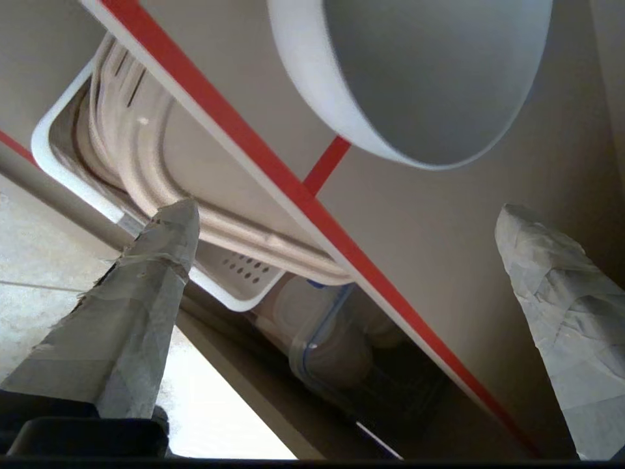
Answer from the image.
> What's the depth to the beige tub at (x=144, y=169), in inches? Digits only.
9.6
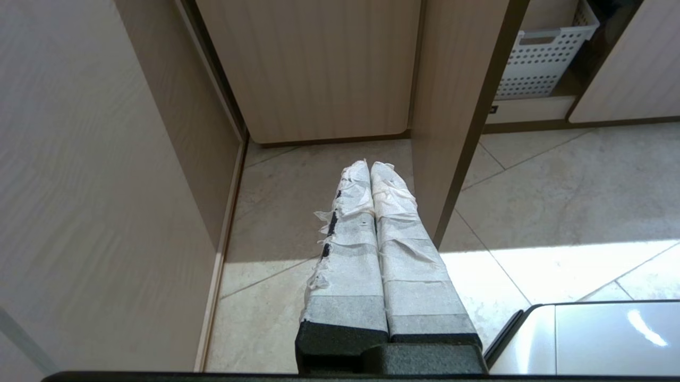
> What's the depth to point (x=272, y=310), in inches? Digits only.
28.8
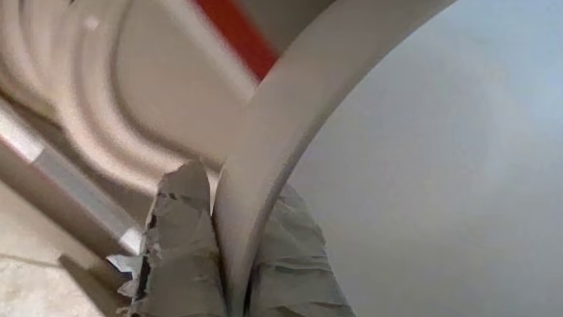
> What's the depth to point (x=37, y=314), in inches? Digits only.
26.1
